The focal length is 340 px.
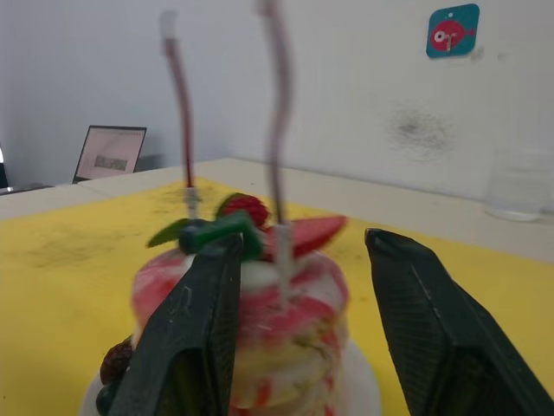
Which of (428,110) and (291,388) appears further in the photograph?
(428,110)

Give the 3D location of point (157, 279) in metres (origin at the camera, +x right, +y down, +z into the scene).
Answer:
(-0.042, 0.026, 0.116)

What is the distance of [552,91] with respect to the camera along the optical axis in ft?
1.533

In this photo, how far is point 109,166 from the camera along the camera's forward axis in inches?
43.73

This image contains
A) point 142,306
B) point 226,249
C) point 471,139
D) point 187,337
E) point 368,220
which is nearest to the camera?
point 187,337

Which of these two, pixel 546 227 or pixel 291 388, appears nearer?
pixel 291 388

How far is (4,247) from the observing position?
0.304 meters

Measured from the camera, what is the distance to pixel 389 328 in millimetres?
84

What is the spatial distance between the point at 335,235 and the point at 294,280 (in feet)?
0.075

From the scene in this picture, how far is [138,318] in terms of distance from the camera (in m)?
0.114

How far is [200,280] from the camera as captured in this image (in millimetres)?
72

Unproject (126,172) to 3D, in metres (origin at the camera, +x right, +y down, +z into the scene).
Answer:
(-0.455, -0.101, 1.009)

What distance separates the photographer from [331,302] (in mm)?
113

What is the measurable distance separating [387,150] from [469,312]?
23.83 inches

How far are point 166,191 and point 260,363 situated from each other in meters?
0.427

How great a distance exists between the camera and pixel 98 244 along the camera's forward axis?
315mm

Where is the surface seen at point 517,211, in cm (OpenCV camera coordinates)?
(32.8, 0.8, 45.7)

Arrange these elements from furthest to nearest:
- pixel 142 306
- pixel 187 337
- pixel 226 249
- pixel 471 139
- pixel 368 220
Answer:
1. pixel 471 139
2. pixel 368 220
3. pixel 142 306
4. pixel 226 249
5. pixel 187 337

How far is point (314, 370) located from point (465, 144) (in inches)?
21.65

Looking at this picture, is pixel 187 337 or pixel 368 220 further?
pixel 368 220

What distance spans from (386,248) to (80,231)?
347 mm

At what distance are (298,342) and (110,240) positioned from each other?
27.9 centimetres

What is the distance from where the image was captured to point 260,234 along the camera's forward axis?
4.42 inches
